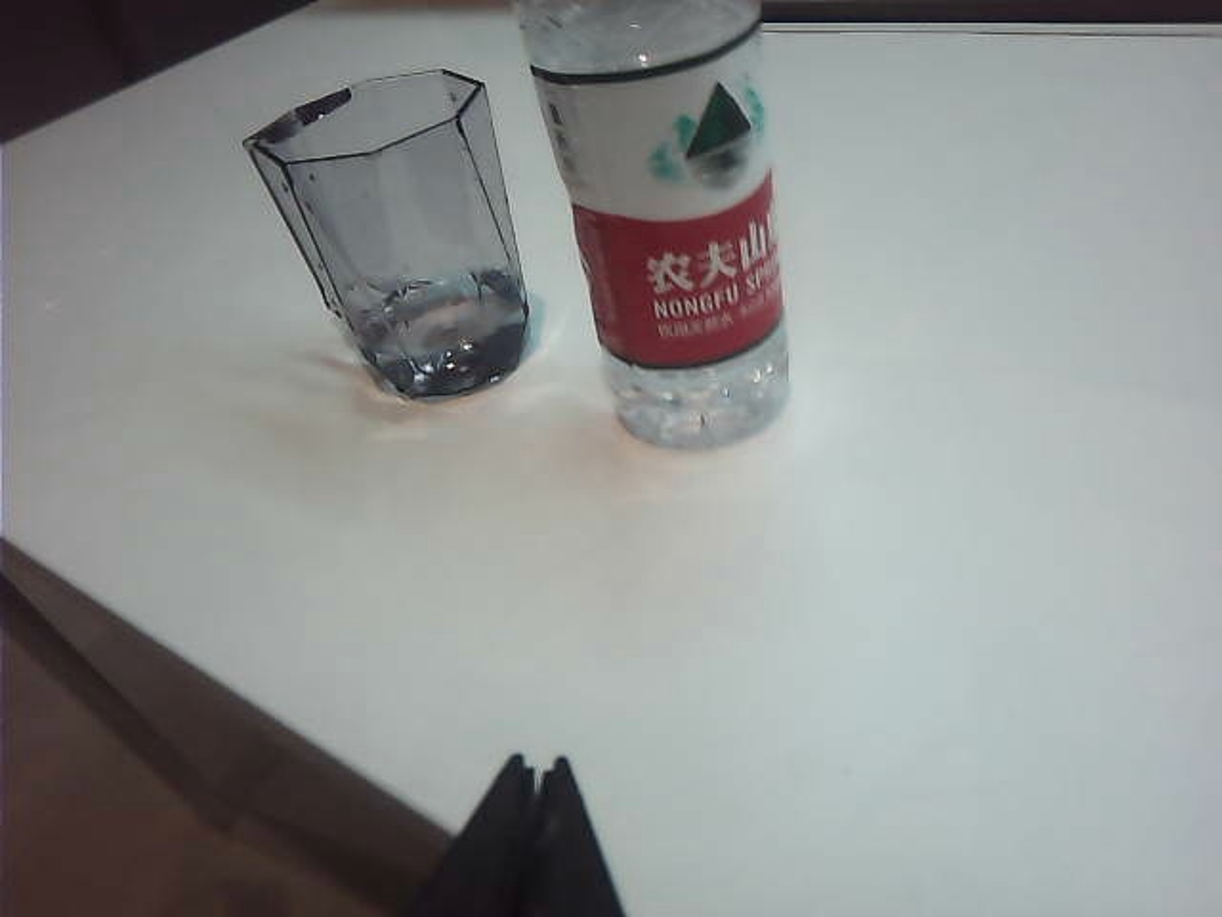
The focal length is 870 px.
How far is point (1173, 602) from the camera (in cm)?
21.6
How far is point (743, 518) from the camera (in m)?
0.27
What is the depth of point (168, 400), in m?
0.39
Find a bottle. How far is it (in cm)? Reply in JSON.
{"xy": [652, 104], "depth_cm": 21.5}
